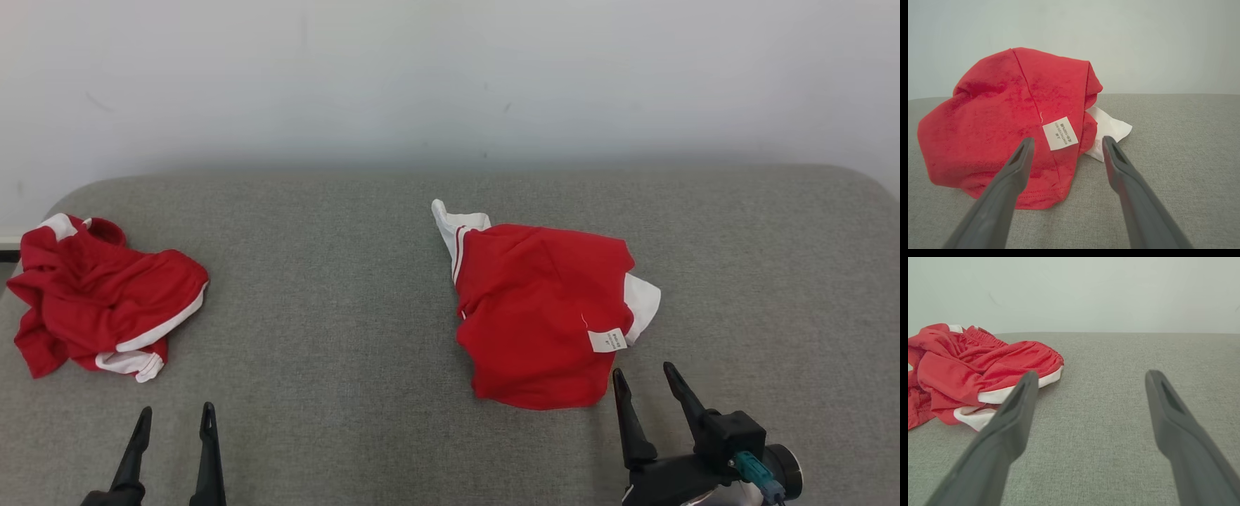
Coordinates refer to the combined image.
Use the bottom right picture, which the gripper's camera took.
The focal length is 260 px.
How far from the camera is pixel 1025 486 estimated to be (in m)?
0.227

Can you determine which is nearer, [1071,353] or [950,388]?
[950,388]

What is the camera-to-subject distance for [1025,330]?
2.250ft

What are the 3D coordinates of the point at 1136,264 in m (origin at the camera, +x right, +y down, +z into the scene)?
(0.141, -0.265, 0.569)

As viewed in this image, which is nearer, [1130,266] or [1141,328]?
[1130,266]

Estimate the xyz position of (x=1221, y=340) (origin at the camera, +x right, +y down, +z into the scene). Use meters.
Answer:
(0.249, -0.069, 0.419)

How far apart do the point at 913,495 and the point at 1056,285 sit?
1.692 feet

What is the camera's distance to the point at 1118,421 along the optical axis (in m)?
0.273

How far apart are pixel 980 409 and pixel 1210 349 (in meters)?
0.339

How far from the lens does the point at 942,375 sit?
28.8 centimetres

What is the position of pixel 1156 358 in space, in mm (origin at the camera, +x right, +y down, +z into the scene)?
(122, -34, 374)

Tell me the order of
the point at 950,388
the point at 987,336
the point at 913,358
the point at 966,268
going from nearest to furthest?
the point at 950,388 → the point at 913,358 → the point at 987,336 → the point at 966,268

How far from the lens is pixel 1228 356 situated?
1.197 feet

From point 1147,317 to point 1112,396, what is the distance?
15.35 inches

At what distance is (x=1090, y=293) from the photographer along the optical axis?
61.6cm

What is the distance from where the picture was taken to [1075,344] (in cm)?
43.7

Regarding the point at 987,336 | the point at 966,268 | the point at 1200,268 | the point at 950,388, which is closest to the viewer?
the point at 950,388

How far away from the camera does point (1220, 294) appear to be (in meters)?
0.576

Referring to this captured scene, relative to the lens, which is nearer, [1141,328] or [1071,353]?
[1071,353]

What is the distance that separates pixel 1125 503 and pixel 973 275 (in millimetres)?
619

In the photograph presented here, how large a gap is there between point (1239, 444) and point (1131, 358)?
0.600 feet

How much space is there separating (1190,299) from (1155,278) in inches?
3.93

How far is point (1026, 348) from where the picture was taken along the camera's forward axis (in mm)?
350
